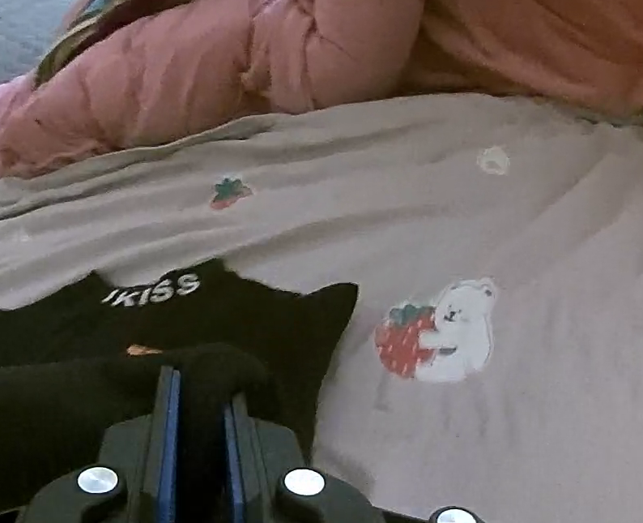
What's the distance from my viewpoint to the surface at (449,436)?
The surface at (449,436) sits about 26.4 cm away.
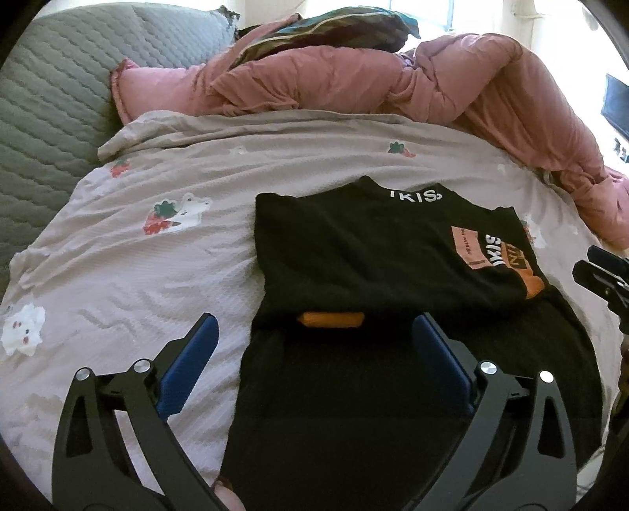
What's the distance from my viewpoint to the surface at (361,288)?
The surface at (361,288) sits about 18.8 cm away.
